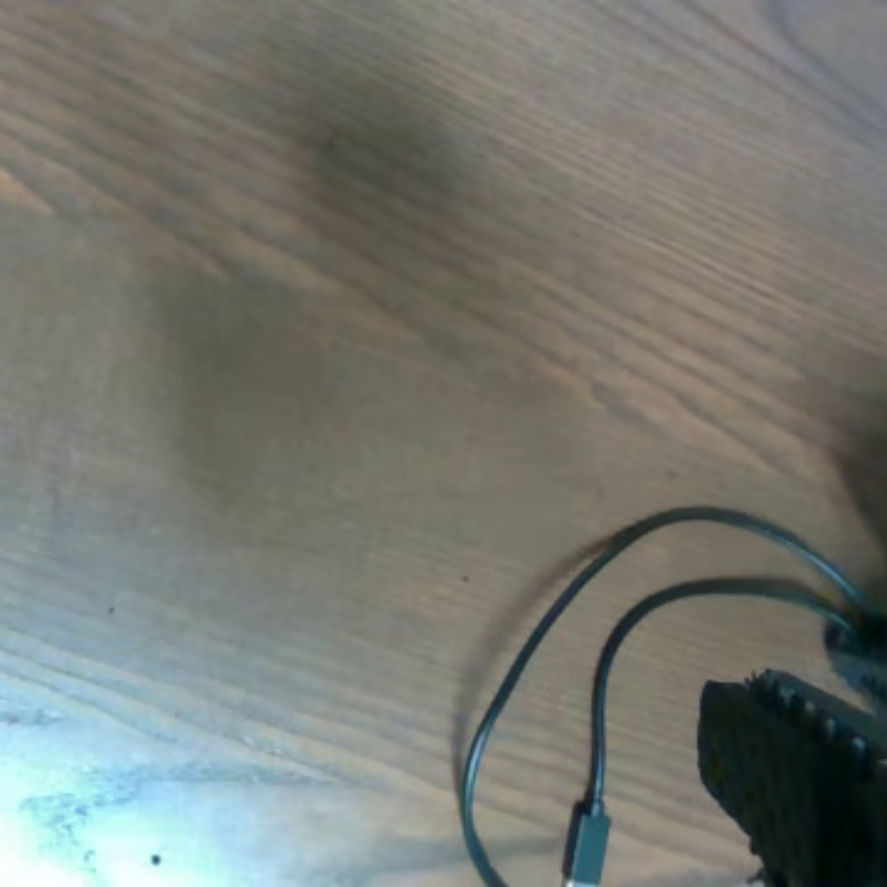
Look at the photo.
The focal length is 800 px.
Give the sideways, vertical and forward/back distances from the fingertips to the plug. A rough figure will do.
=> Right: 0.11 m, down: 0.22 m and forward: 0.16 m.
